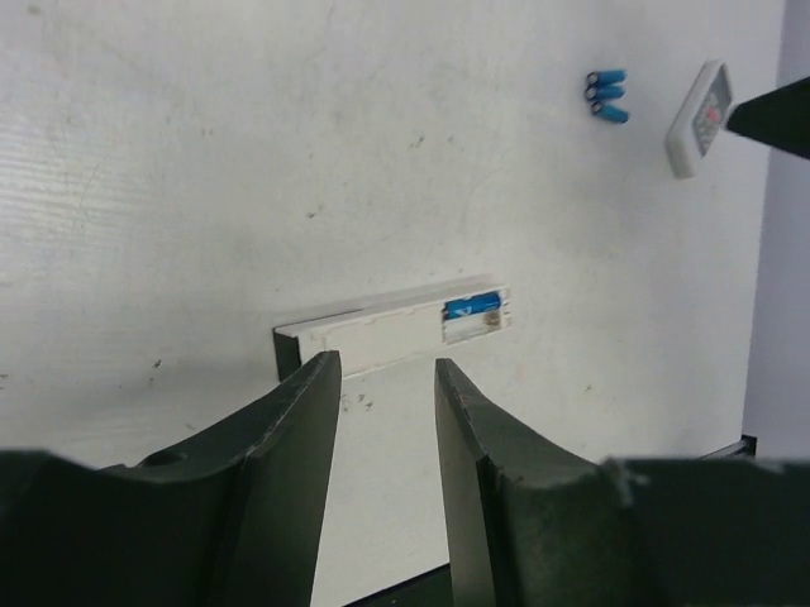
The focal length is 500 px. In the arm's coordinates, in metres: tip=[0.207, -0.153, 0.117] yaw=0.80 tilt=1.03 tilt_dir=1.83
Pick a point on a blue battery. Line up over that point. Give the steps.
Blue battery: pixel (485, 302)
Where the gripper would land: (247, 334)
Offset right in the image ≈ 0.137 m
Offset up in the image ≈ 0.011 m
Image right, in the arm's axes = (cos(yaw), sin(yaw)) = (cos(0.80), sin(0.80)) = (0.697, 0.717)
Image up, in the arm's axes = (-sin(yaw), cos(yaw)) = (-0.717, 0.697)
Move = offset right × image right + offset up × image up = 0.137 × (0.697, 0.717) + 0.011 × (-0.717, 0.697) = (0.088, 0.106) m
Goal = tip + move = (0.207, -0.153) + (0.088, 0.106) = (0.295, -0.047) m
Distance to move = √(0.088² + 0.106²) = 0.138 m
Lined up before the move (within 0.02 m)? 0.138 ≥ 0.02, so no
